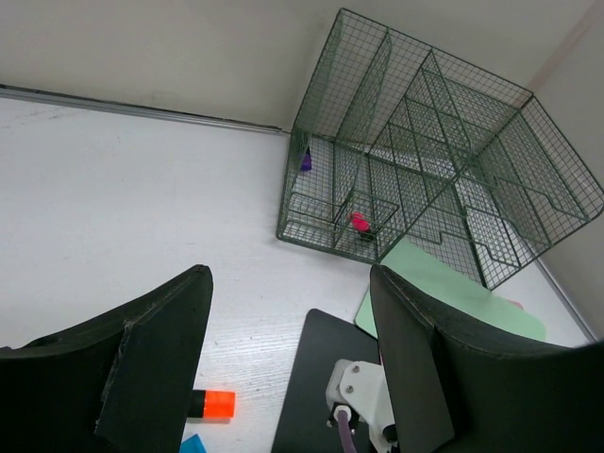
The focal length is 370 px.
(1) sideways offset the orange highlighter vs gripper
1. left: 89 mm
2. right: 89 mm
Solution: 1. left: 89 mm
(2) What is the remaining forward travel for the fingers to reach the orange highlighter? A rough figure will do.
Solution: 20 mm
